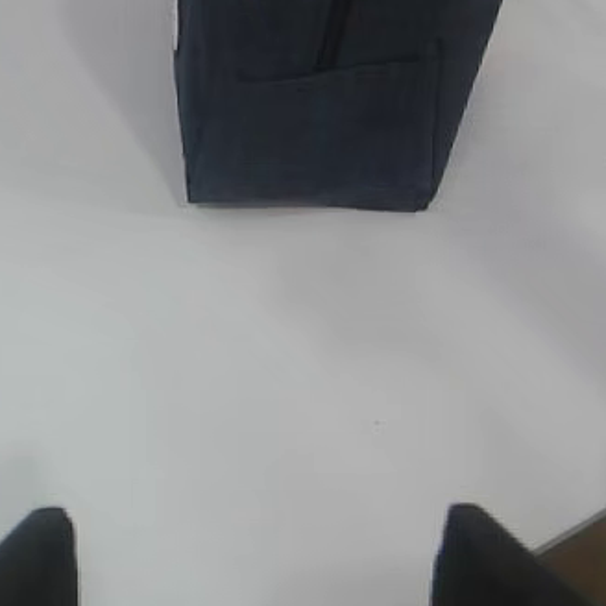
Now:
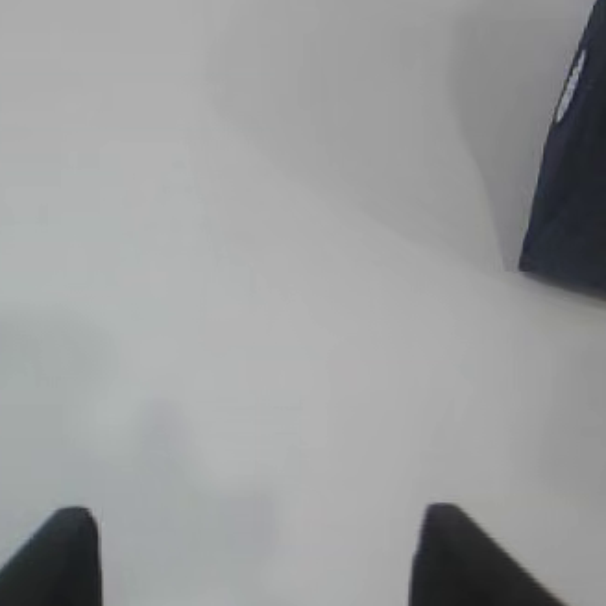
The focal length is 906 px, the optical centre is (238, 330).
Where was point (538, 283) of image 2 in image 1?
[212, 209]
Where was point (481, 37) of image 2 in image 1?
out of view
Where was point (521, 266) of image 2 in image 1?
[191, 198]
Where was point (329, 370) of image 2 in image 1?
[40, 362]
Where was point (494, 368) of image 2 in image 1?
[196, 304]
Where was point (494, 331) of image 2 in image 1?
[186, 269]
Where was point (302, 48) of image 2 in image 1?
out of view
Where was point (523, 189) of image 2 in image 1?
[171, 121]
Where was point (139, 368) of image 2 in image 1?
out of view
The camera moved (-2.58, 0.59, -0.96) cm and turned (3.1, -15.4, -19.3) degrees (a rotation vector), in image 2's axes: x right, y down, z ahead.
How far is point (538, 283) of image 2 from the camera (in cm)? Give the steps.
In image 1: (212, 209)
Lens distortion: small
With the camera's turn undone = (212, 209) rotated by (-3.1, 15.4, 19.3) degrees = (490, 294)
Parallax in x = 490 - 538 = -48 px
Pixels from centre = 490 - 238 = 252 px
Depth = (focal length * move right - pixels from centre * move ahead) / parallax = (906 * (-2.58) - 252 * (-0.96)) / (-48) = (-2337.48 - (-241.92)) / (-48) = -2095.56 / (-48) = 43.7 cm
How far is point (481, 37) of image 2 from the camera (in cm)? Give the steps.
In image 1: out of view, so can't triangulate
Estimated depth ~ 56.5 cm
